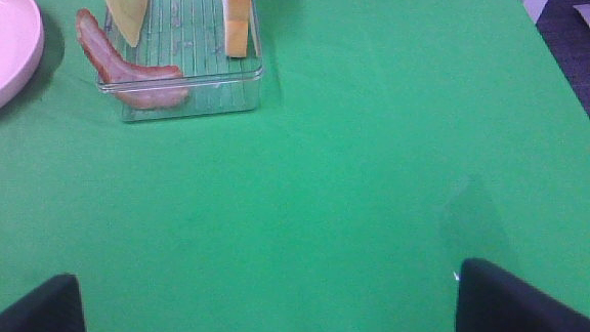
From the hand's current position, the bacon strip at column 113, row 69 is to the left.
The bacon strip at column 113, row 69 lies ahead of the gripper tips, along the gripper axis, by 321 millimeters.
